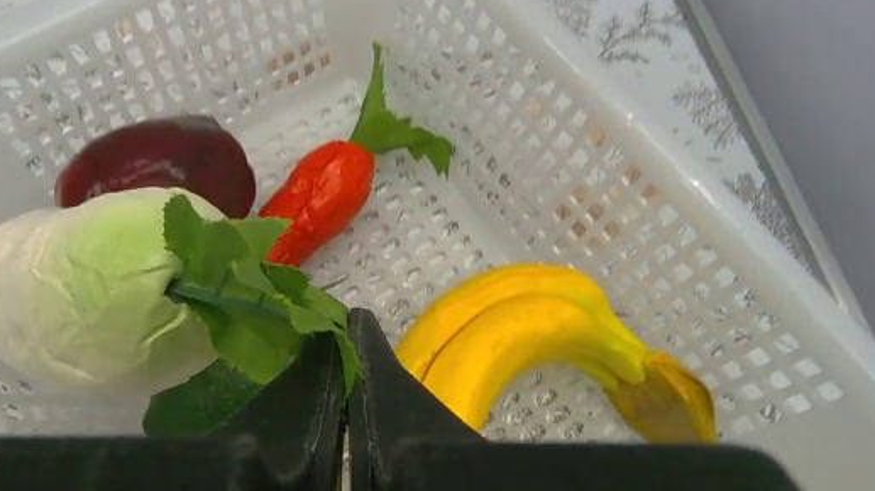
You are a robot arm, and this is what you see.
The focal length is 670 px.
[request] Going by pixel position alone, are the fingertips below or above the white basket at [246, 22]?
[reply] below
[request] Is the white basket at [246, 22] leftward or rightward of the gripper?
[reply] left
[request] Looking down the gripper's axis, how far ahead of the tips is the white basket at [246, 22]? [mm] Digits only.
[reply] 203
